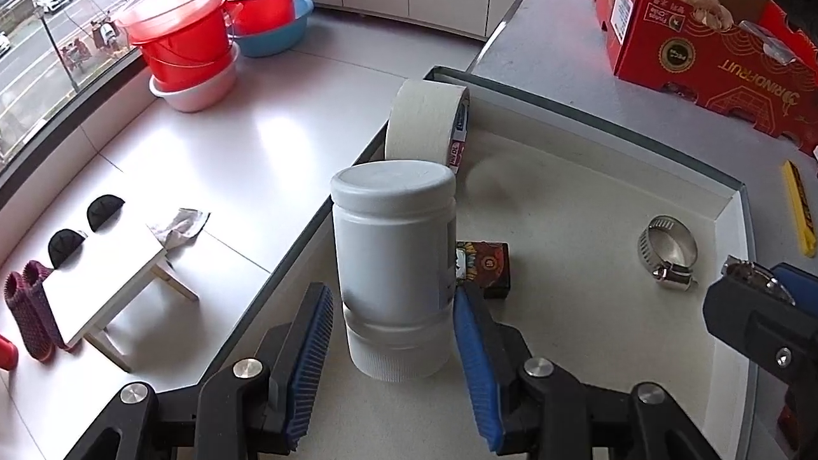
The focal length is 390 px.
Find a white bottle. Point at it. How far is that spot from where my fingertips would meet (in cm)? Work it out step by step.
Where the fingertips would meet: pixel (391, 297), depth ≈ 13.1 cm
White bottle: pixel (392, 207), depth ≈ 10.5 cm
Ahead = object depth − fingertip depth = 10.5 − 13.1 = -2.6 cm
Right of the fingertips ≈ 0.1 cm
Down from the fingertips ≈ -3.2 cm
Total distance = √(ahead² + right² + down²) = √((-2.6)² + 0.1² + (-3.2)²) = 4.1 cm
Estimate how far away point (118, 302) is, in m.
0.555
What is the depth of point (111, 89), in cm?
101.7
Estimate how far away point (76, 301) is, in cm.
51.8
